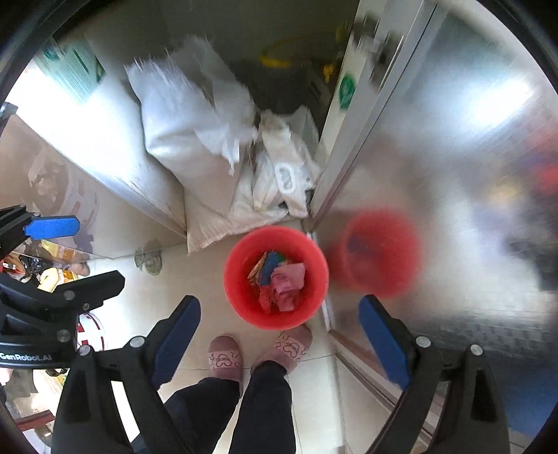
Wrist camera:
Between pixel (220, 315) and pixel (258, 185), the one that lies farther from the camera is pixel (220, 315).
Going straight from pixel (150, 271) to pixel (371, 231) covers 72.8 centimeters.
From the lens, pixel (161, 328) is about 7.5 centimeters away.
